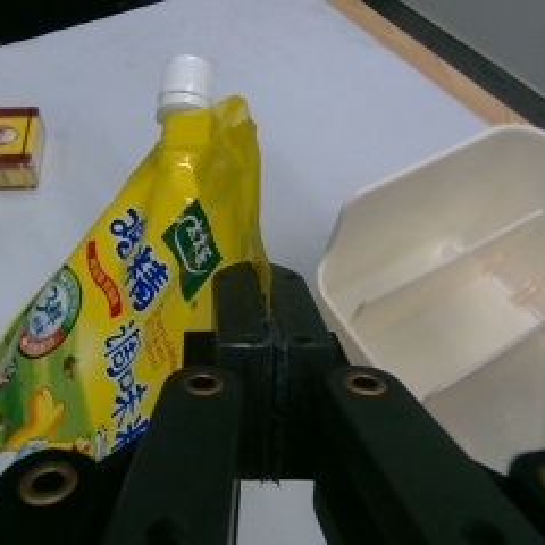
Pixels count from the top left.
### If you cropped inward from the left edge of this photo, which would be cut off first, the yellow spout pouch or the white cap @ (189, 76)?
the yellow spout pouch

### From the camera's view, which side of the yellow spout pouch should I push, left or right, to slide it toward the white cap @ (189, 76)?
left

